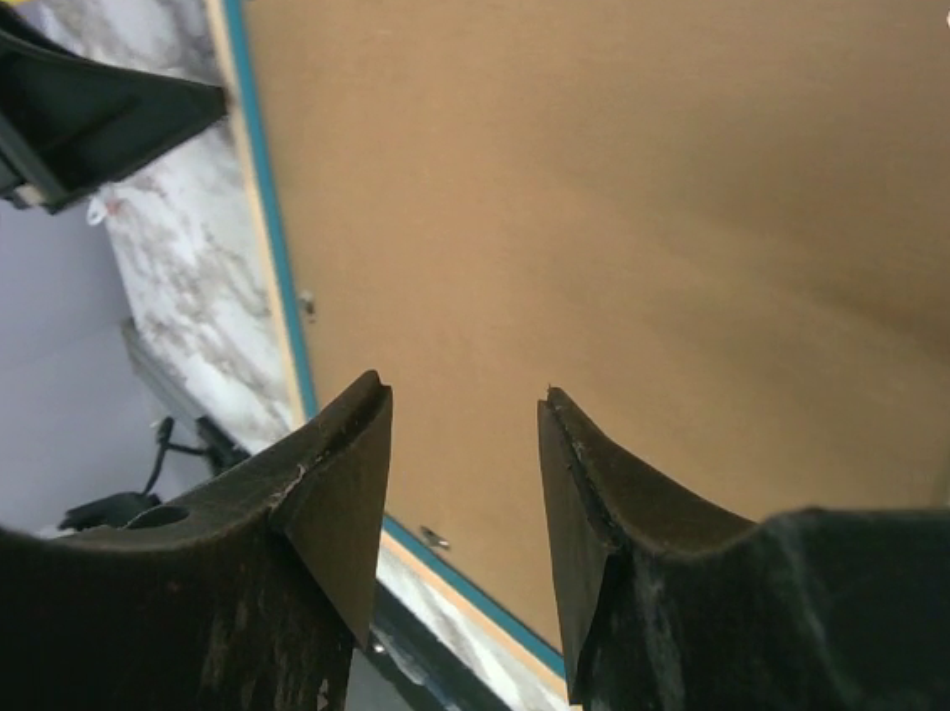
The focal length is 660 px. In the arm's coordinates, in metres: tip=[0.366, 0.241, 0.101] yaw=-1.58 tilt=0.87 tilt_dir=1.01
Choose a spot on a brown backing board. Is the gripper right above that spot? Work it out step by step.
Brown backing board: at (675, 166)
Going straight down, the gripper lands at: (644, 300)
Error right in the image: about 0.007 m
Error up in the image: about 0.041 m
Image right, in the arm's axes = (cos(yaw), sin(yaw)) = (cos(-1.58), sin(-1.58)) = (-0.009, -1.000)
Image up, in the arm's axes = (-sin(yaw), cos(yaw)) = (1.000, -0.009)
Move = error right * image right + error up * image up = 0.007 * (-0.009, -1.000) + 0.041 * (1.000, -0.009) = (0.041, -0.007) m
Goal = tip + move = (0.366, 0.241) + (0.041, -0.007) = (0.407, 0.234) m
Length of the move = sqrt(0.041^2 + (-0.007)^2) = 0.042 m
Lined up (within 0.02 m)? 0.042 >= 0.02, so no
